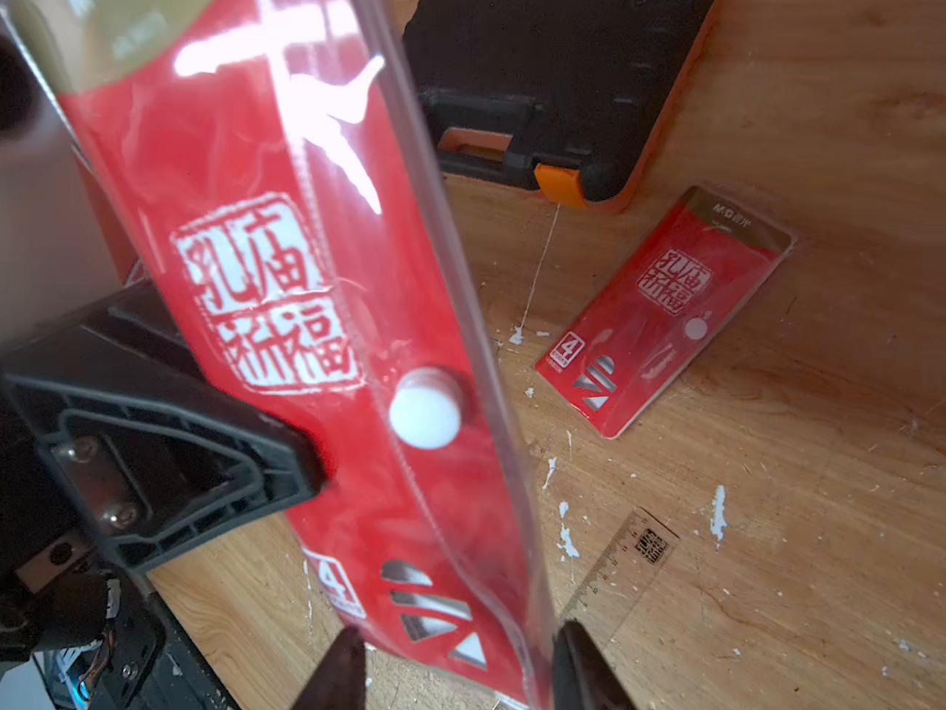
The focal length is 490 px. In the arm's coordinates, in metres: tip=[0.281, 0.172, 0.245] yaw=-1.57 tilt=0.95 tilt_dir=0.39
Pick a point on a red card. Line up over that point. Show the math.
Red card: at (709, 255)
Spot straight below the gripper: (652, 612)
Error right in the image ≈ 0.064 m
Error up in the image ≈ 0.200 m
Image right, in the arm's axes = (cos(yaw), sin(yaw)) = (cos(-1.57), sin(-1.57)) = (0.001, -1.000)
Image up, in the arm's axes = (-sin(yaw), cos(yaw)) = (1.000, 0.001)
Move = error right × image right + error up × image up = 0.064 × (0.001, -1.000) + 0.200 × (1.000, 0.001) = (0.200, -0.064) m
New position = tip + move = (0.281, 0.172) + (0.200, -0.064) = (0.481, 0.108) m
Distance to move = √(0.200² + (-0.064)²) = 0.210 m
Already lined up (within 0.02 m)? 0.210 ≥ 0.02, so no
